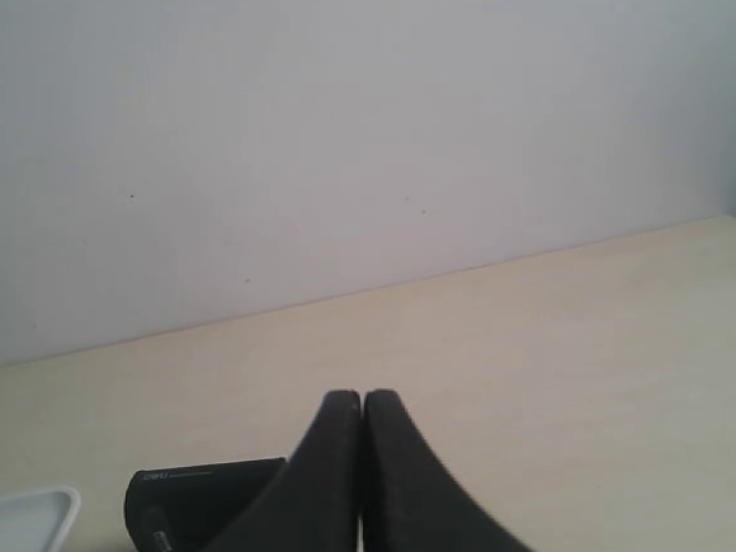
Q: What's the distance from my viewpoint to point (x=640, y=177) (inches)? Digits only.
A: 26.6
Q: What's the distance from my viewpoint to point (x=607, y=425) (inches)? Digits only.
A: 17.3
Q: What's the distance from my viewpoint to point (x=605, y=418) (inches)? Digits only.
A: 17.7
Q: What's the distance from my viewpoint to point (x=675, y=274) (inches)? Digits only.
A: 24.3
Q: What's the distance from my viewpoint to point (x=133, y=144) (inches)? Digits only.
A: 24.1
